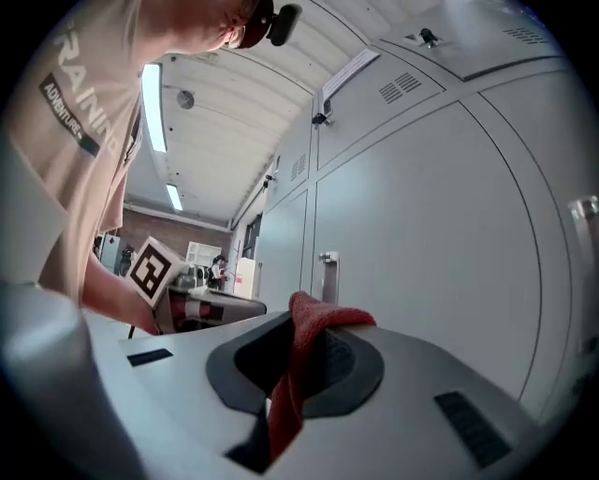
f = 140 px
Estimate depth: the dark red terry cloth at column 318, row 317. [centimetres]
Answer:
7.8
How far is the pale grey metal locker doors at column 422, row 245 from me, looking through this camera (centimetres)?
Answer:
11.0
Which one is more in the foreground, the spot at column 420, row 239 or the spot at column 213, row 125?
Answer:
spot at column 420, row 239
